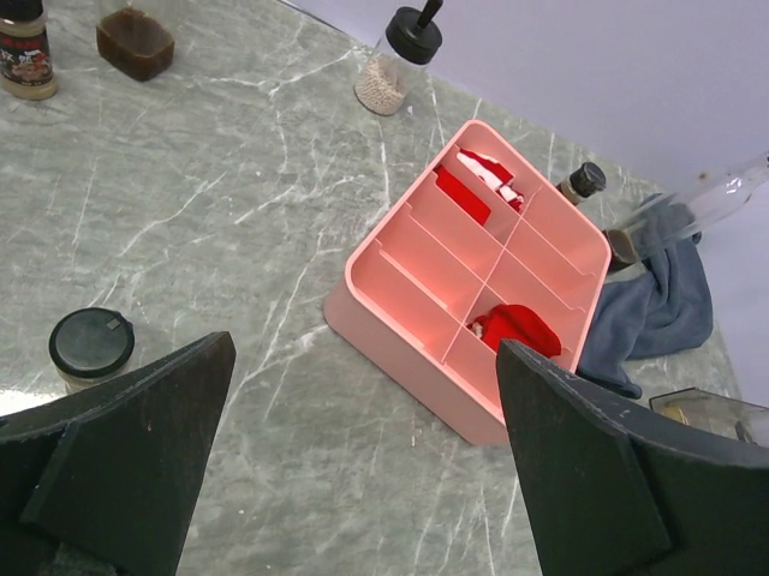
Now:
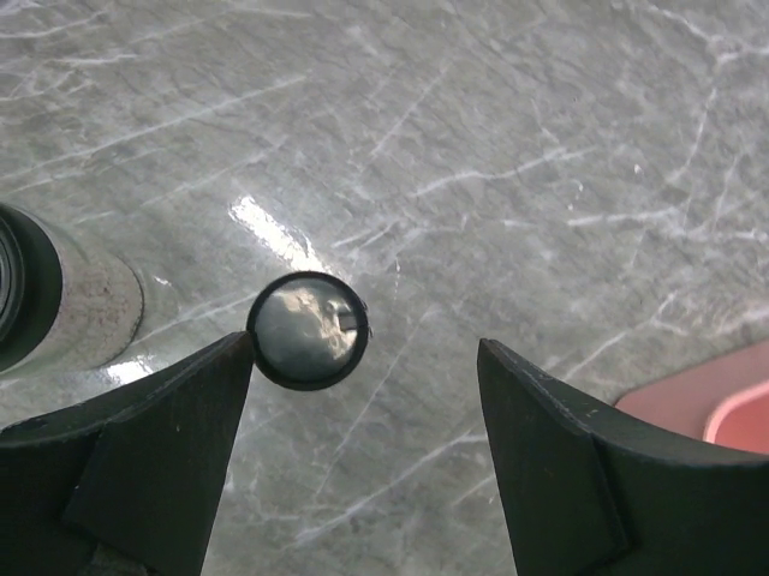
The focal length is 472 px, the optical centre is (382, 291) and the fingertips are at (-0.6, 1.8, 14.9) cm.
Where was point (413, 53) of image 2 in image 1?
[64, 166]
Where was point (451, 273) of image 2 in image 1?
[177, 288]
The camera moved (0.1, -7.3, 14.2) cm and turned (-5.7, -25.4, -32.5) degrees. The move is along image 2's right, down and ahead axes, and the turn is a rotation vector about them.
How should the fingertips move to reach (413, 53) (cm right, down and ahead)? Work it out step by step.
In image 1: (64, 166)
Lens distortion: small
Corrected for the turn = (64, 166) rotated by (5.7, 25.4, 32.5) degrees = (407, 52)
Disparity in x = 407 − 413 = -6 px, too small to triangulate
Depth ≈ 29.0 cm
Right of the camera ≈ 1.9 cm
Down from the camera ≈ -14.8 cm
Offset = (right, down, depth) − fingertips = (1.9, -14.8, 29.0) − (-0.6, 1.8, 14.9) = (2.5, -16.6, 14.1) cm
Between the fingers? no
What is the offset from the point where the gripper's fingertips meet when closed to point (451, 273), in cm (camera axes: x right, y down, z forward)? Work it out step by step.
In image 1: (177, 288)
Lens distortion: small
Corrected for the turn = (177, 288) rotated by (5.7, 25.4, 32.5) degrees = (430, 198)
Disparity in y = 198 − 273 = -75 px
Pixels from centre = 198 − 291 = -93 px
Depth = (focal length × move down − pixels from centre × move ahead) ÷ disparity = (472 × (-7.3) − (-93) × 14.2) ÷ (-75) = (-3445.6 − (-1320.6)) ÷ (-75) = -2125 ÷ (-75) = 28.3 cm
Right of the camera = (x − centre x) × depth ÷ focal length = (451 − 382) × 28.3 ÷ 472 = 4.1 cm
Down from the camera = (y − centre y) × depth ÷ focal length = (273 − 291) × 28.3 ÷ 472 = -1.1 cm
Offset = (right, down, depth) − fingertips = (4.1, -1.1, 28.3) − (-0.6, 1.8, 14.9) = (4.7, -2.9, 13.4) cm
Between the fingers? no
